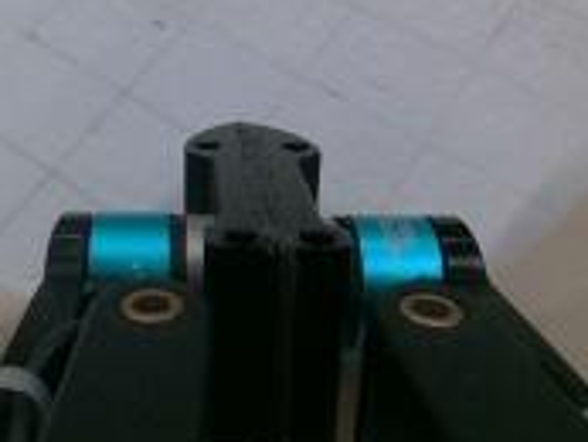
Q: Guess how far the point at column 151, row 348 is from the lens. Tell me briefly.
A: The distance between the lens and the point at column 151, row 348 is 6.4 cm.
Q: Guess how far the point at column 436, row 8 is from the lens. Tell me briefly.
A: The distance between the lens and the point at column 436, row 8 is 13.5 cm.
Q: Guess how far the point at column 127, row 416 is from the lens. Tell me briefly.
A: The distance between the lens and the point at column 127, row 416 is 5.6 cm.
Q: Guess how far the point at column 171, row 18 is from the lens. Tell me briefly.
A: The distance between the lens and the point at column 171, row 18 is 13.1 cm.
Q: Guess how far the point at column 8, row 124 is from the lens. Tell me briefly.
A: The distance between the lens and the point at column 8, row 124 is 11.8 cm.
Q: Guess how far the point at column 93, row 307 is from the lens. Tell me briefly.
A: The distance between the lens and the point at column 93, row 307 is 6.7 cm.
